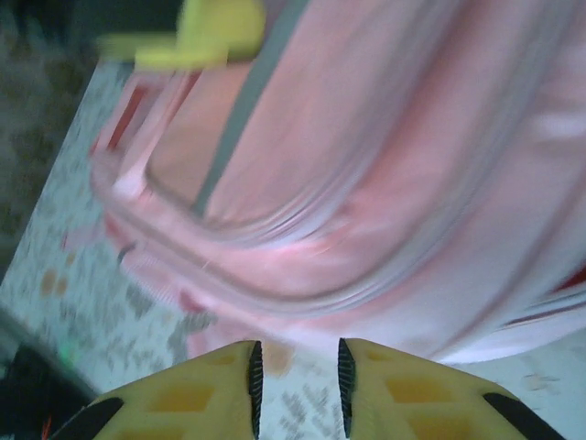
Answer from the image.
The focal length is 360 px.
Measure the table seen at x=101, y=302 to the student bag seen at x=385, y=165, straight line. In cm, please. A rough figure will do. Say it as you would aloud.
forty-one centimetres
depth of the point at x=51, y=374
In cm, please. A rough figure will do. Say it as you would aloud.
forty-three centimetres
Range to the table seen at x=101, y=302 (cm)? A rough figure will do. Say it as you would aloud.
forty-three centimetres
